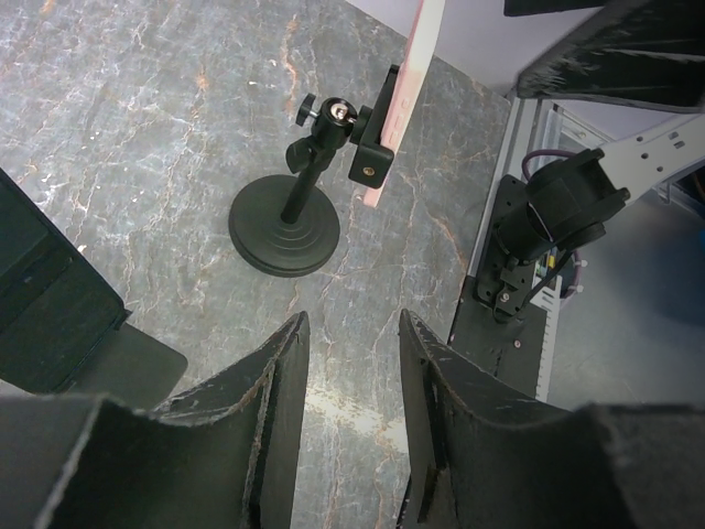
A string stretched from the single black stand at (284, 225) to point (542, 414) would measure 38.1 centimeters.
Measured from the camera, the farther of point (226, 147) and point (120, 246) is point (226, 147).
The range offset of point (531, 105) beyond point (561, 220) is 25.5 centimeters.
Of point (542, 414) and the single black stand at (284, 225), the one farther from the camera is the single black stand at (284, 225).
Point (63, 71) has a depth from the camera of 42.9 centimeters.
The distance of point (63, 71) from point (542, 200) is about 49.7 centimeters.
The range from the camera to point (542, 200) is 42.9 centimeters.
